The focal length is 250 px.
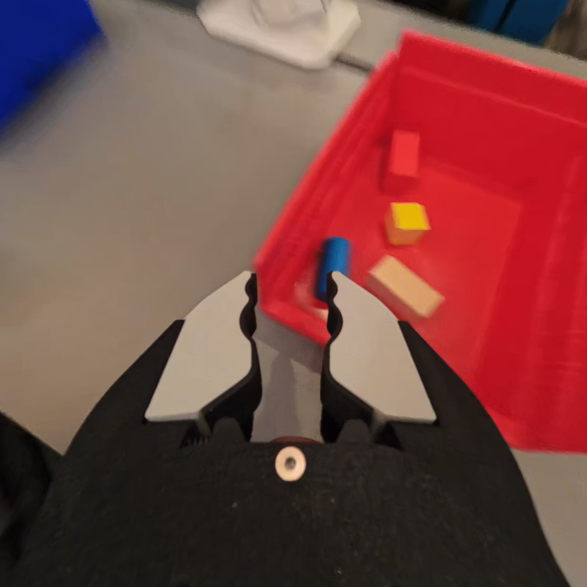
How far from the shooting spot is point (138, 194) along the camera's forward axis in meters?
0.299

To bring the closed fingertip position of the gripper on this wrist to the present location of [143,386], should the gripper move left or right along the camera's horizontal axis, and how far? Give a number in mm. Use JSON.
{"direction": "left", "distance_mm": 41}

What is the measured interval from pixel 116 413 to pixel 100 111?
0.458 metres

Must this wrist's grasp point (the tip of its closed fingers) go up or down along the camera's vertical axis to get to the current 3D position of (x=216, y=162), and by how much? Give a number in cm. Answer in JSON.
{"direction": "up", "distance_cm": 15.8}

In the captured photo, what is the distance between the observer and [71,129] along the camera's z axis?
333mm

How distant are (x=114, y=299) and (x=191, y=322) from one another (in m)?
0.223

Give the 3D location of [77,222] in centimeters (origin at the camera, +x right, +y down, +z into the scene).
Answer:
(-25.2, -8.2, 28.7)

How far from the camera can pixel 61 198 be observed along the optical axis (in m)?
0.298

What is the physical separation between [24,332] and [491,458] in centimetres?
36.6

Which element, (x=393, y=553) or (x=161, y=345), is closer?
(x=393, y=553)

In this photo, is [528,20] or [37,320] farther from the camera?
[528,20]

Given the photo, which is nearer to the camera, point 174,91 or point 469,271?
point 469,271

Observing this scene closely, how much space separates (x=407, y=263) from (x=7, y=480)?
1.540 ft

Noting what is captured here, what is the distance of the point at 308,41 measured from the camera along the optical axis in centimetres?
38.4

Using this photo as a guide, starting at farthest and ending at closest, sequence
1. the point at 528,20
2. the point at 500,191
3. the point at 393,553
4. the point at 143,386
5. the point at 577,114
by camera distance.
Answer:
the point at 528,20 > the point at 500,191 > the point at 577,114 > the point at 143,386 > the point at 393,553

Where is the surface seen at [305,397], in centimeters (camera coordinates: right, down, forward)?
(1.1, 9.4, 22.4)

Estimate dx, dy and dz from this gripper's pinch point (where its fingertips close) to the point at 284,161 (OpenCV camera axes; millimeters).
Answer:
(-11, -160, 172)

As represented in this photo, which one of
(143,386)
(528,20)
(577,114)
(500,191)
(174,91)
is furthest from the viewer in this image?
(528,20)

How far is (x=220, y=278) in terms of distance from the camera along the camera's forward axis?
26.4 cm

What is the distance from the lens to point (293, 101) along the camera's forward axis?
0.349m

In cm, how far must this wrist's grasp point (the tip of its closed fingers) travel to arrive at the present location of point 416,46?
26.8

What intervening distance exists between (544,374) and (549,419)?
0.031 meters

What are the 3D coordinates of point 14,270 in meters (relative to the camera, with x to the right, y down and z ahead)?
(-0.303, -0.025, 0.268)

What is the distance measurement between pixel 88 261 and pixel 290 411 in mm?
269

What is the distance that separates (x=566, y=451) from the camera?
0.467 feet

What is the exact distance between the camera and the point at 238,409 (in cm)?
7.0

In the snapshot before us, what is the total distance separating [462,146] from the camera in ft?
0.930
